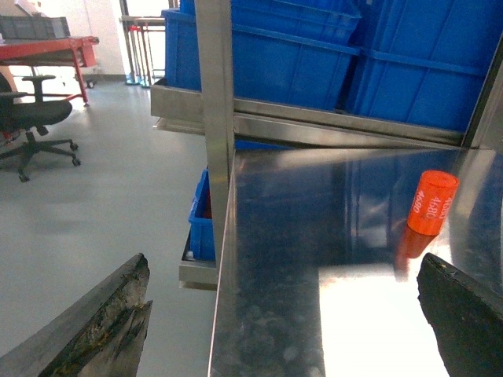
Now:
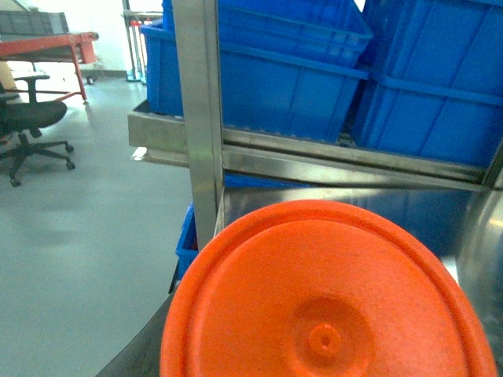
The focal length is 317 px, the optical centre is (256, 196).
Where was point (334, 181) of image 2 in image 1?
[331, 142]
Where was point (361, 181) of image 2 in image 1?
[355, 143]
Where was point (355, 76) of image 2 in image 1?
[348, 52]
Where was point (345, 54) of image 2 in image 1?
[338, 33]
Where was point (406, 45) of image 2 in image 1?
[391, 22]
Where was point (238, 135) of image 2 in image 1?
[247, 104]
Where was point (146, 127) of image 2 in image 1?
[166, 98]
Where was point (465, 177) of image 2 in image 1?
[447, 140]
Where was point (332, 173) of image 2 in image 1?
[329, 136]
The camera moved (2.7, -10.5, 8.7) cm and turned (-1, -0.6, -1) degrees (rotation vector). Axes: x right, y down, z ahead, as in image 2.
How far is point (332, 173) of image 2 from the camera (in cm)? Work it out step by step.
Same point in image 1: (329, 136)
Lens distortion: small
With the camera's turn undone = (329, 136) rotated by (1, 0.6, 1) degrees = (334, 131)
Disparity in y = 131 − 173 = -42 px
Pixels from centre = 131 − 196 = -65 px
Depth = (focal length × move down − pixels from centre × move ahead) ÷ disparity = (317 × (-10.5) − (-65) × 8.7) ÷ (-42) = (-3328.5 − (-565.5)) ÷ (-42) = -2763 ÷ (-42) = 65.8 cm
